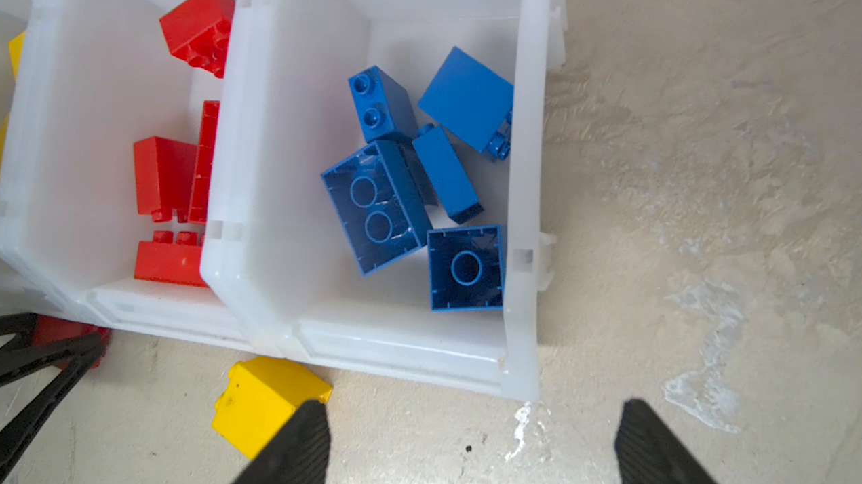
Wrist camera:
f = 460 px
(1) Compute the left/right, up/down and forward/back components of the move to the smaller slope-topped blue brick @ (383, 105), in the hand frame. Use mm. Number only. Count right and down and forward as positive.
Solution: -43, -20, +139
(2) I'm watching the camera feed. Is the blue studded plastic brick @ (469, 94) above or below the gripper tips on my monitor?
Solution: above
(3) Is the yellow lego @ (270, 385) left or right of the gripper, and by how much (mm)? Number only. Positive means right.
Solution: -99
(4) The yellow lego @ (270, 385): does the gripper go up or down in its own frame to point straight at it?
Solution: down
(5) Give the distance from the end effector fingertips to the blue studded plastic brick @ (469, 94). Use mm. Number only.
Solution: 141
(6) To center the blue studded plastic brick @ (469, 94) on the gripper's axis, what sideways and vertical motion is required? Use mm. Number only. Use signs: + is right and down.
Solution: -3, -25
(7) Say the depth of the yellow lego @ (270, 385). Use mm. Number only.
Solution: 220
